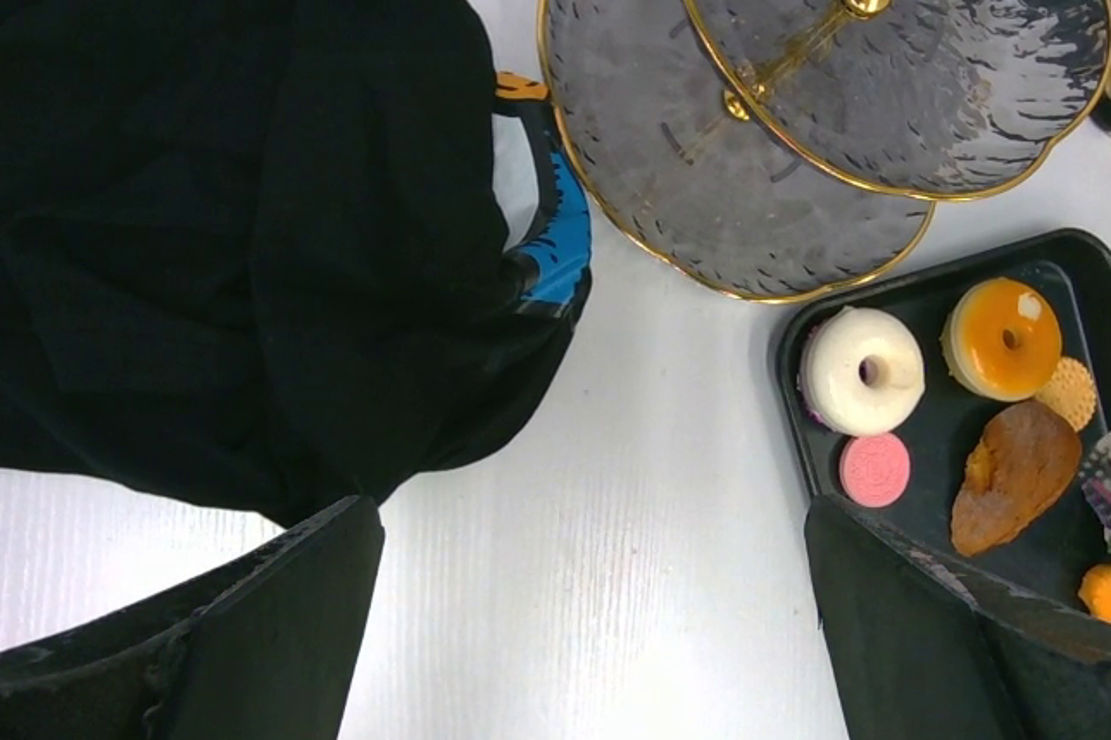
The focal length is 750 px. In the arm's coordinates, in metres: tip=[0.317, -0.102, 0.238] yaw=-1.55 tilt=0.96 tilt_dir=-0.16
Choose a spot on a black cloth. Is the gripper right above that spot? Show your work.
Black cloth: pixel (211, 326)
Going straight down, the gripper lands at: (483, 478)
Offset right in the picture ≈ -0.113 m
Offset up in the picture ≈ 0.062 m
Picture right, in the arm's axes = (cos(yaw), sin(yaw)) = (cos(-1.55), sin(-1.55)) = (0.021, -1.000)
Picture up, in the arm's axes = (-sin(yaw), cos(yaw)) = (1.000, 0.021)
Move = offset right · picture right + offset up · picture up = -0.113 · (0.021, -1.000) + 0.062 · (1.000, 0.021) = (0.060, 0.114) m
New position = tip + move = (0.317, -0.102) + (0.060, 0.114) = (0.377, 0.012) m
Distance to move = √(0.060² + 0.114²) = 0.129 m
Lined up (within 0.02 m)? 0.129 ≥ 0.02, so no
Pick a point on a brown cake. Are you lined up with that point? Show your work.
Brown cake: pixel (1023, 461)
Going straight down, the gripper lands at: (483, 478)
Offset right in the picture ≈ 0.304 m
Offset up in the picture ≈ 0.006 m
Picture right, in the arm's axes = (cos(yaw), sin(yaw)) = (cos(-1.55), sin(-1.55)) = (0.021, -1.000)
Picture up, in the arm's axes = (-sin(yaw), cos(yaw)) = (1.000, 0.021)
Move = offset right · picture right + offset up · picture up = 0.304 · (0.021, -1.000) + 0.006 · (1.000, 0.021) = (0.012, -0.304) m
New position = tip + move = (0.317, -0.102) + (0.012, -0.304) = (0.329, -0.406) m
Distance to move = √(0.012² + (-0.304)²) = 0.304 m
Lined up (within 0.02 m)? 0.304 ≥ 0.02, so no
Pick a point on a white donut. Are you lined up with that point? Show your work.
White donut: pixel (861, 378)
Going straight down, the gripper lands at: (483, 478)
Offset right in the picture ≈ 0.206 m
Offset up in the picture ≈ 0.053 m
Picture right, in the arm's axes = (cos(yaw), sin(yaw)) = (cos(-1.55), sin(-1.55)) = (0.021, -1.000)
Picture up, in the arm's axes = (-sin(yaw), cos(yaw)) = (1.000, 0.021)
Move = offset right · picture right + offset up · picture up = 0.206 · (0.021, -1.000) + 0.053 · (1.000, 0.021) = (0.057, -0.205) m
New position = tip + move = (0.317, -0.102) + (0.057, -0.205) = (0.374, -0.307) m
Distance to move = √(0.057² + (-0.205)²) = 0.213 m
Lined up (within 0.02 m)? 0.213 ≥ 0.02, so no
